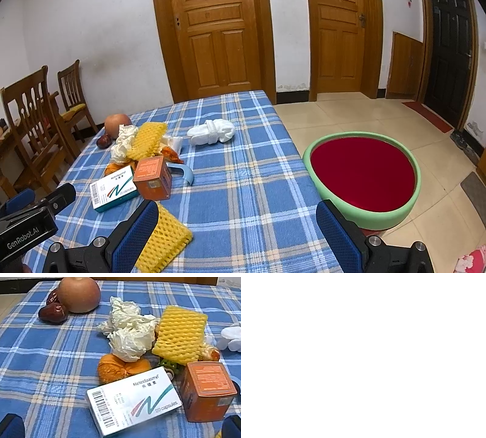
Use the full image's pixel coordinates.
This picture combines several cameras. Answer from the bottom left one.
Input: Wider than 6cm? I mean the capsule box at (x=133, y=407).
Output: No.
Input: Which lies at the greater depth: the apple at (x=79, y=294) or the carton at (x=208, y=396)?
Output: The apple.
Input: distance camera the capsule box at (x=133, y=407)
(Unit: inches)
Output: 8.7in.
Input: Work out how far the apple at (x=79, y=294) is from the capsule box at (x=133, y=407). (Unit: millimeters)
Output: 227mm.
